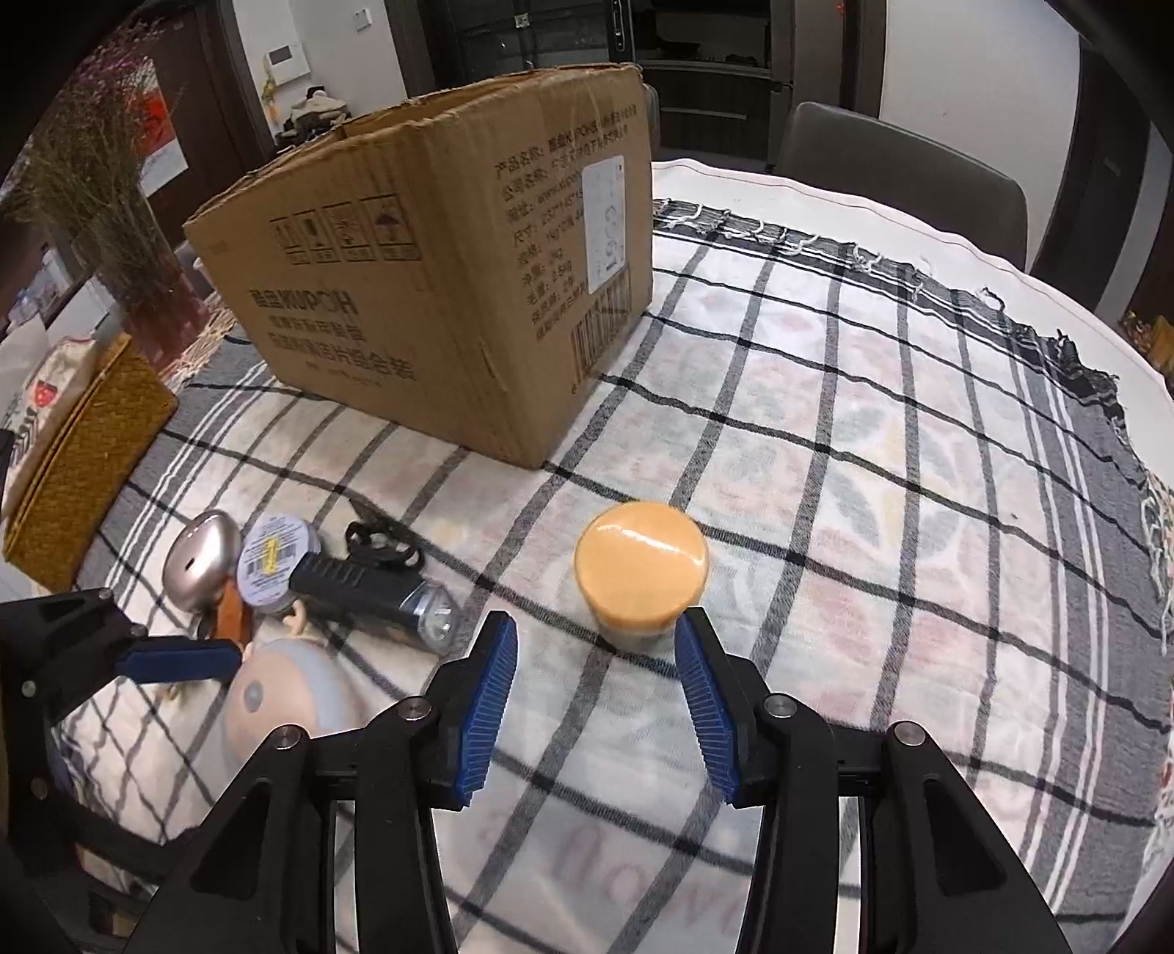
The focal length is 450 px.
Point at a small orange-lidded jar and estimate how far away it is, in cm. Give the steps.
Position in the image: (640, 569)
Opposite edges: (582, 598), (705, 537)
Size in pixels = sqrt((705 - 582)^2 + (598 - 537)^2) = 137 px
Physical size ≈ 4.0 cm
Depth = focal length * physical size / size in pixels = 450 * 4.0 / 137 = 13.1 cm
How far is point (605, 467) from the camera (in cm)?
19.7
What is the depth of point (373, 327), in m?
0.149
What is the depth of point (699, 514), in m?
0.180
